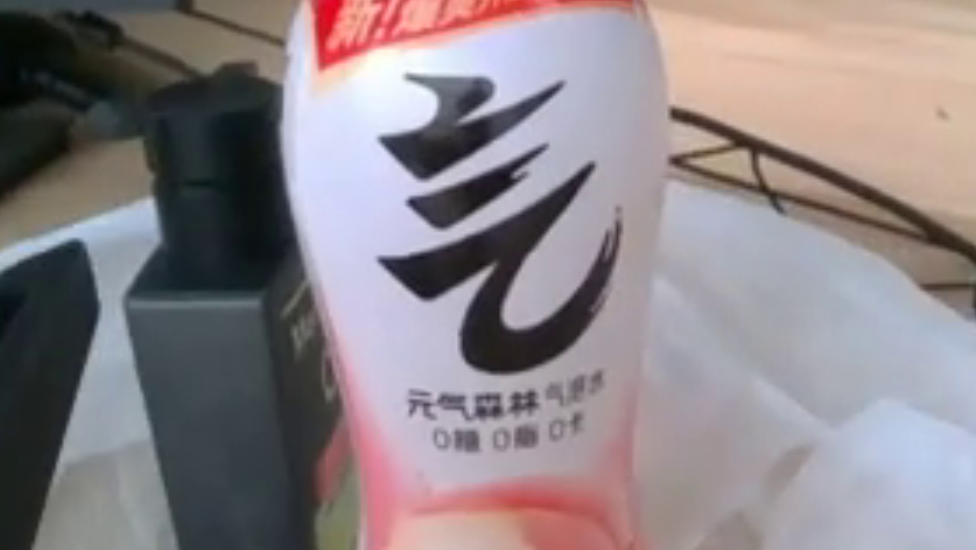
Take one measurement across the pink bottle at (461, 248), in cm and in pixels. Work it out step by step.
True span ≈ 5.7 cm
Edges: (306, 248), (652, 248)
Apparent span = 652 - 306 = 346 px
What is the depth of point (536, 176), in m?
0.172
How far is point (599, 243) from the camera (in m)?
0.183
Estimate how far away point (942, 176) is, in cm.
49.2
